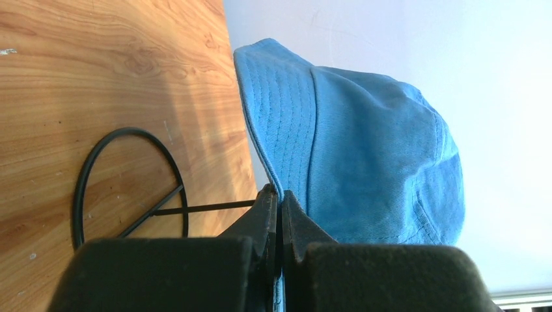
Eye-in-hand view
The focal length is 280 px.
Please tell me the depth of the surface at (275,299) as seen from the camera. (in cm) Roughly 9 cm
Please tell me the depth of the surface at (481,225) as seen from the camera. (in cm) Roughly 76 cm
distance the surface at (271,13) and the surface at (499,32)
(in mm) Roughly 546 mm
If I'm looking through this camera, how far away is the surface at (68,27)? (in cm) Roughly 18 cm
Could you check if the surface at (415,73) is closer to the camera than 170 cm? Yes
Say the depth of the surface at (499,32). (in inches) Roughly 26 in
